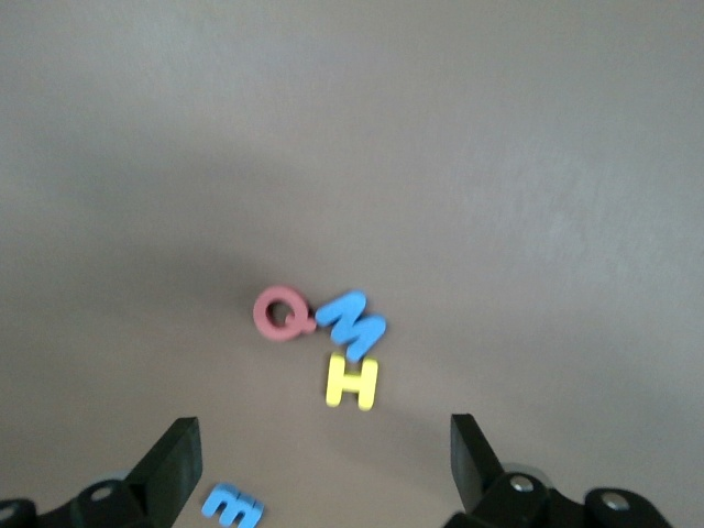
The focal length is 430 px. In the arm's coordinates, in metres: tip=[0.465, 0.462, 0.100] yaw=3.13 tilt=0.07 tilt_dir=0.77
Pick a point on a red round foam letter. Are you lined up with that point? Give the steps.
Red round foam letter: pixel (299, 323)
Spot straight below the gripper: (343, 339)
Gap right in the picture ≈ -0.025 m
Gap up in the picture ≈ 0.011 m
Picture right, in the arm's axes = (cos(yaw), sin(yaw)) = (cos(3.13), sin(3.13)) = (-1.000, 0.012)
Picture up, in the arm's axes = (-sin(yaw), cos(yaw)) = (-0.012, -1.000)
Move = gap right · picture right + gap up · picture up = -0.025 · (-1.000, 0.012) + 0.011 · (-0.012, -1.000) = (0.025, -0.011) m
Goal = tip + move = (0.465, 0.462) + (0.025, -0.011) = (0.490, 0.451) m
Distance to move = √(0.025² + (-0.011)²) = 0.027 m
Lined up (within 0.02 m)? 0.027 ≥ 0.02, so no
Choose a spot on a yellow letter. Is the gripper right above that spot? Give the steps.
Yellow letter: pixel (363, 384)
Spot straight below the gripper: (343, 339)
Gap right in the picture ≈ 0.012 m
Gap up in the picture ≈ -0.029 m
Picture right, in the arm's axes = (cos(yaw), sin(yaw)) = (cos(3.13), sin(3.13)) = (-1.000, 0.012)
Picture up, in the arm's axes = (-sin(yaw), cos(yaw)) = (-0.012, -1.000)
Move = gap right · picture right + gap up · picture up = 0.012 · (-1.000, 0.012) + (-0.029) · (-0.012, -1.000) = (-0.012, 0.029) m
Goal = tip + move = (0.465, 0.462) + (-0.012, 0.029) = (0.453, 0.491) m
Distance to move = √((-0.012)² + 0.029²) = 0.031 m
Lined up (within 0.02 m)? 0.031 ≥ 0.02, so no
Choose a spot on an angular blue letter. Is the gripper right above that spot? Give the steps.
Angular blue letter: pixel (363, 332)
Spot straight below the gripper: (343, 339)
Gap right in the picture ≈ 0.013 m
Gap up in the picture ≈ 0.004 m
Picture right, in the arm's axes = (cos(yaw), sin(yaw)) = (cos(3.13), sin(3.13)) = (-1.000, 0.012)
Picture up, in the arm's axes = (-sin(yaw), cos(yaw)) = (-0.012, -1.000)
Move = gap right · picture right + gap up · picture up = 0.013 · (-1.000, 0.012) + 0.004 · (-0.012, -1.000) = (-0.013, -0.004) m
Goal = tip + move = (0.465, 0.462) + (-0.013, -0.004) = (0.452, 0.458) m
Distance to move = √((-0.013)² + (-0.004)²) = 0.014 m
Lined up (within 0.02 m)? 0.014 < 0.02, so yes
